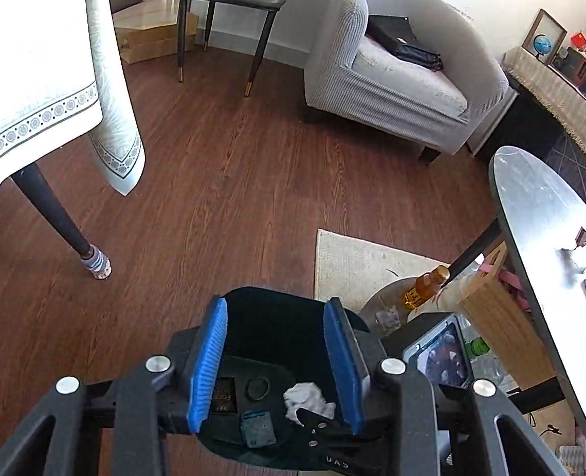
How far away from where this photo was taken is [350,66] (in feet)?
3.013

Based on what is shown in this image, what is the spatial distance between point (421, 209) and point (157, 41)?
136.5cm

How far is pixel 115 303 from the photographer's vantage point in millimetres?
592

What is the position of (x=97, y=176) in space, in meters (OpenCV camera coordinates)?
(-0.553, -0.171, 0.760)

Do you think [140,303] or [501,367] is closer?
[501,367]

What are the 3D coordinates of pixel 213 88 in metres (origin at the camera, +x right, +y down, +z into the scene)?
(-0.325, -0.616, 1.172)

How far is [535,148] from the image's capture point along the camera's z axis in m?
1.380

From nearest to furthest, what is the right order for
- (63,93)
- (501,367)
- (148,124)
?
1. (63,93)
2. (501,367)
3. (148,124)

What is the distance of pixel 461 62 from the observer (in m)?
1.007

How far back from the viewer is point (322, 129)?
3.922 feet

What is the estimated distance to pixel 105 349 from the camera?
1.736ft

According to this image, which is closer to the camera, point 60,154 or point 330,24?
point 60,154

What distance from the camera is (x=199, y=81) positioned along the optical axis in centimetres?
118.0

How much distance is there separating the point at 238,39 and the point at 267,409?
163.8 centimetres

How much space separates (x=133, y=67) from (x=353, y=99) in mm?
981

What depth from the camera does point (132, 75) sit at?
1.102 m

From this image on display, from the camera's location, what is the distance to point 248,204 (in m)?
0.861

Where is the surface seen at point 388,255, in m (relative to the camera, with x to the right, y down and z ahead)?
(0.281, 0.052, 0.901)

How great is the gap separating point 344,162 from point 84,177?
867 mm

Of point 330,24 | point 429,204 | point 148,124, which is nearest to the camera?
point 330,24

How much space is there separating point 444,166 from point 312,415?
4.532ft

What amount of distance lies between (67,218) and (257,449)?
0.539m

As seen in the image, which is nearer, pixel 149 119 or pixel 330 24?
pixel 330 24
